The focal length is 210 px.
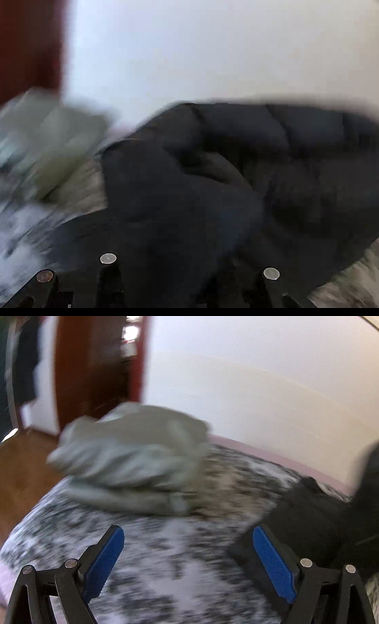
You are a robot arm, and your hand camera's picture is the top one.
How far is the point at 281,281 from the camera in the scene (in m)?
0.063

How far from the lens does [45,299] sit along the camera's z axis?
43 mm

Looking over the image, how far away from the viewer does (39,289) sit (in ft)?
0.154

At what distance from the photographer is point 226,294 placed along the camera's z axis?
0.060m

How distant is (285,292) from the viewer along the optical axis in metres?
0.057

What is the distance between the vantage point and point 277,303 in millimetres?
52
